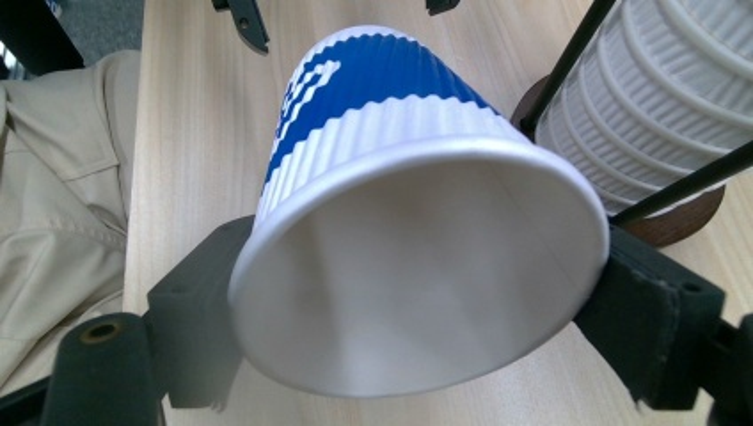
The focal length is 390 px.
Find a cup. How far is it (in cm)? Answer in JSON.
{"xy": [421, 260], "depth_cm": 9.4}
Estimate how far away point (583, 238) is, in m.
0.07
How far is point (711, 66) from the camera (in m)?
0.11
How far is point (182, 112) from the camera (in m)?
0.22
